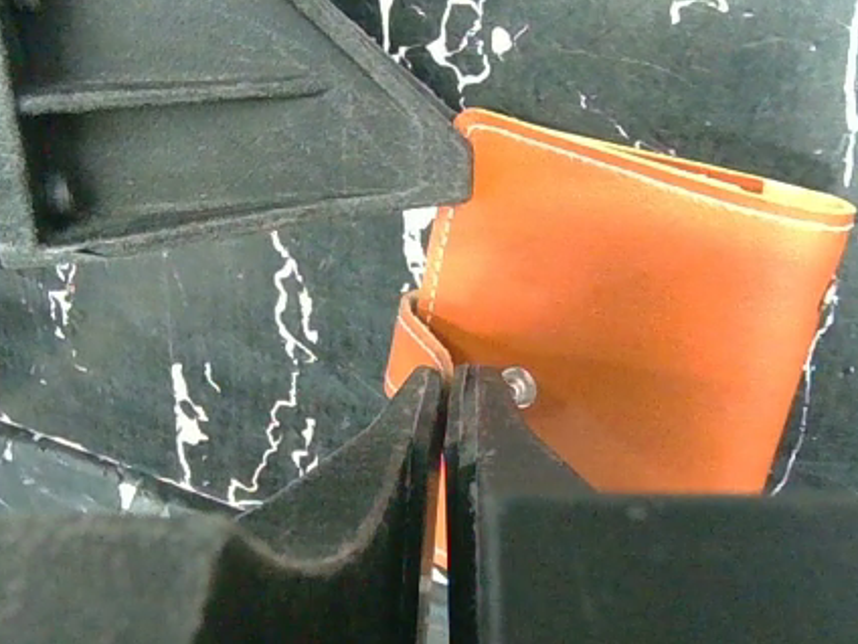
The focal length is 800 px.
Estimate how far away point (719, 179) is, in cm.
14.5
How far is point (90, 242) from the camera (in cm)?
12.2
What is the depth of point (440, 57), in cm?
16.4
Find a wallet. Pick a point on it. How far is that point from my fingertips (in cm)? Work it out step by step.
Where the fingertips would meet: pixel (449, 381), depth ~ 14.9 cm
Wallet: pixel (656, 284), depth ~ 14.5 cm
Ahead = object depth - fingertip depth = 14.5 - 14.9 = -0.4 cm
Right of the fingertips ~ 3.8 cm
Down from the fingertips ~ -1.8 cm
Total distance = sqrt(ahead**2 + right**2 + down**2) = sqrt((-0.4)**2 + 3.8**2 + (-1.8)**2) = 4.2 cm
